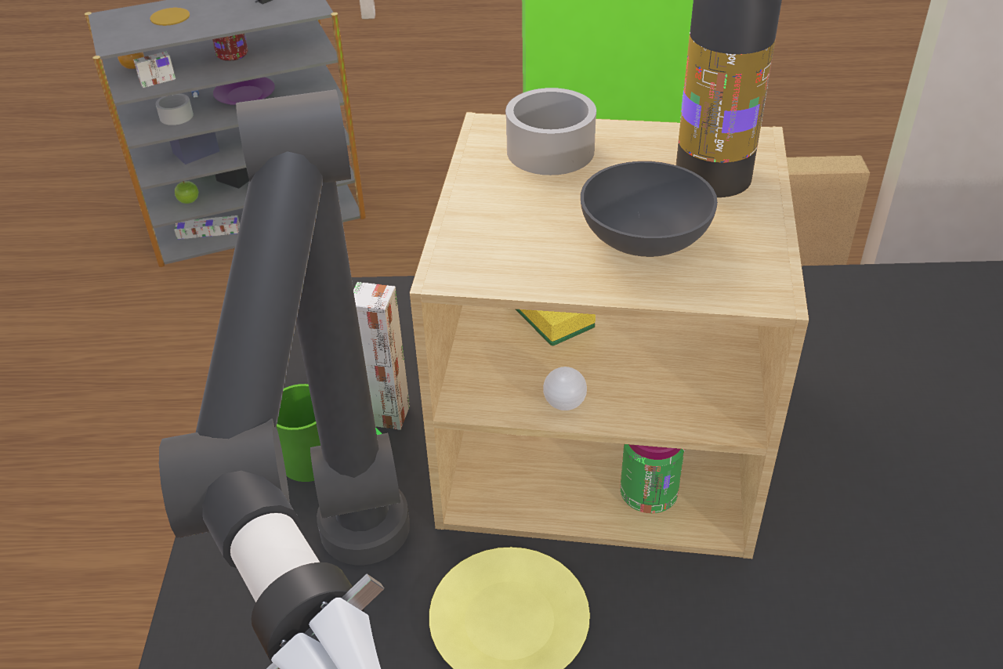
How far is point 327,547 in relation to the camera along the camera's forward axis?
1074 millimetres

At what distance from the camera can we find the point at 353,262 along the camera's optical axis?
3.002 meters

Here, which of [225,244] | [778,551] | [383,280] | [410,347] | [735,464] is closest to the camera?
[778,551]

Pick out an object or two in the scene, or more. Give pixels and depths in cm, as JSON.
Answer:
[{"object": "plate", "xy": [509, 612], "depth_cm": 102.4}, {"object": "bowl", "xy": [648, 207], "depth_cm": 96.3}]

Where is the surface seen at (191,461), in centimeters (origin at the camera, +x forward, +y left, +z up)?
(72.0, 22.0, -9.0)

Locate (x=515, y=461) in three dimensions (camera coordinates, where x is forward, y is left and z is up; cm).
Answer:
(116.6, -1.7, -14.6)

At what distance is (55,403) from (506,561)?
191.6cm

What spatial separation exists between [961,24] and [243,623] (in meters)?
1.661

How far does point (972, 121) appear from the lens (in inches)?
79.85

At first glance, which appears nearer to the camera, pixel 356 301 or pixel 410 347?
pixel 356 301

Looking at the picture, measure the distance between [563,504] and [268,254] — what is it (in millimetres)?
490

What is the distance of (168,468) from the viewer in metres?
0.716

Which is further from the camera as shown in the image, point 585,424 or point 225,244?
point 225,244

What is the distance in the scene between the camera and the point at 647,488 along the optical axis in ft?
3.517

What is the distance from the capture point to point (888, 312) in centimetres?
135.8

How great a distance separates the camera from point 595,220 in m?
0.888

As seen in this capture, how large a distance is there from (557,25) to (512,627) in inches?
54.72

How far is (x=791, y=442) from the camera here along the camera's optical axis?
119.1 cm
